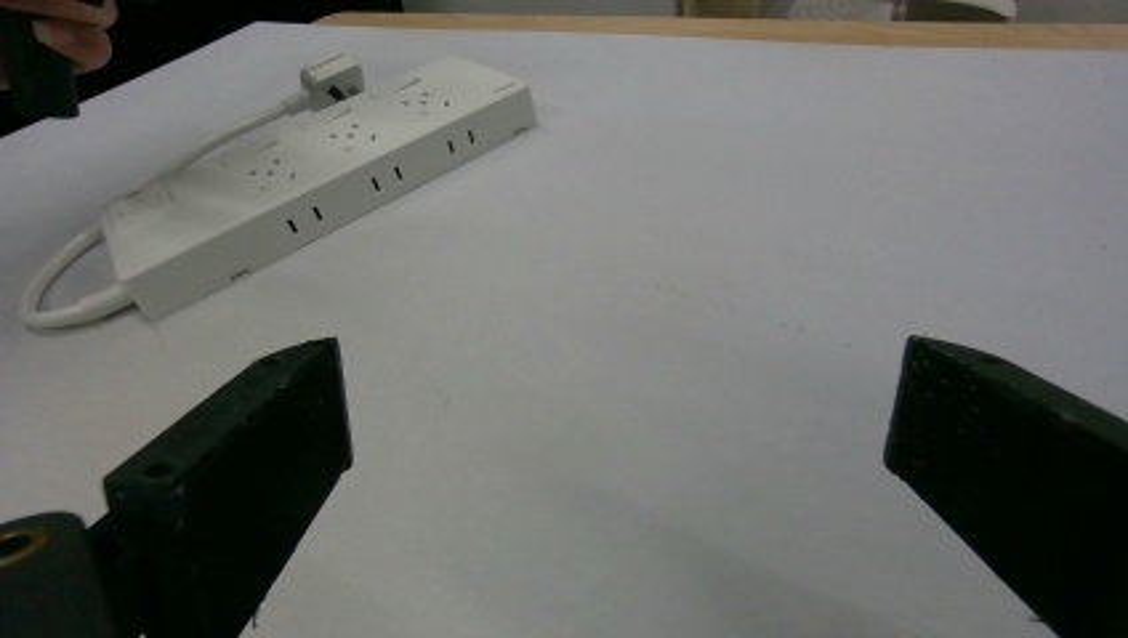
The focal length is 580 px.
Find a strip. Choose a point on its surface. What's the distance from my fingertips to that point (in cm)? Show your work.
Where the fingertips would meet: at (608, 352), depth ≈ 11.2 cm
Strip: at (320, 160), depth ≈ 28.3 cm
Forward = object depth − fingertip depth = 28.3 − 11.2 = 17.1 cm
Right of the fingertips ≈ -12.8 cm
Down from the fingertips ≈ -8.4 cm
Total distance = √(forward² + right² + down²) = √(17.1² + (-12.8)² + (-8.4)²) = 23.0 cm
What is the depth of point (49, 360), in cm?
24.3
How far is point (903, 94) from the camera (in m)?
0.284
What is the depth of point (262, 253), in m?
0.263
